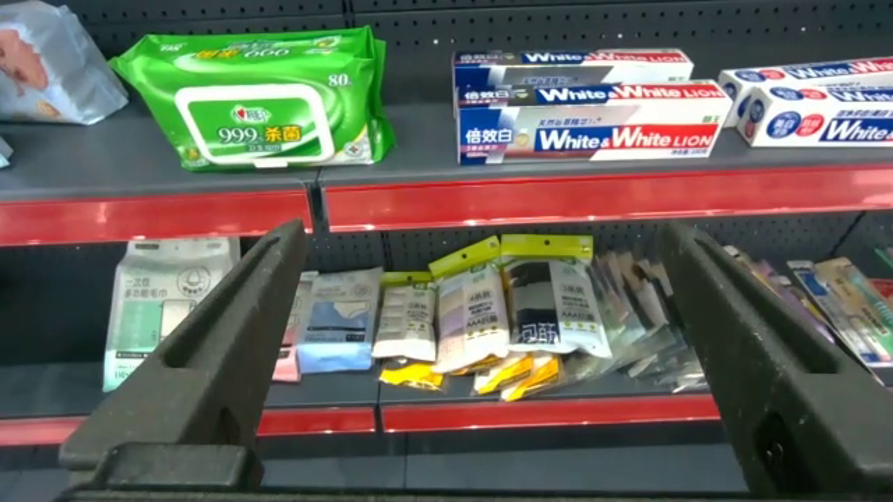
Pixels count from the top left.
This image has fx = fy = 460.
the green wipes pack at (265, 98) real width = 10.9 centimeters
the green wipes pack at (265, 98) long side = 18.7 centimeters
the white pack at (172, 269) observed depth = 74.4 centimeters
